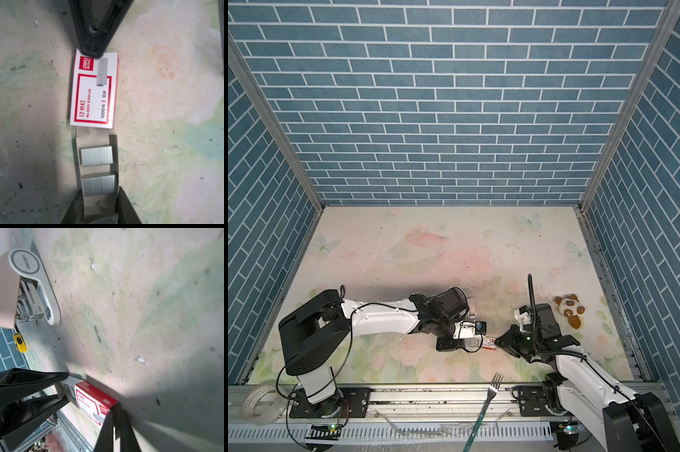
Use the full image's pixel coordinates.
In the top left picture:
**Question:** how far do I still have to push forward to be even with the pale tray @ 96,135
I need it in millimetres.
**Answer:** 16 millimetres

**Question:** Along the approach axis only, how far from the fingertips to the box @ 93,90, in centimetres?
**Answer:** 3 centimetres

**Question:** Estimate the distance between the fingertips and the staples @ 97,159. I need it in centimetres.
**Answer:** 3 centimetres

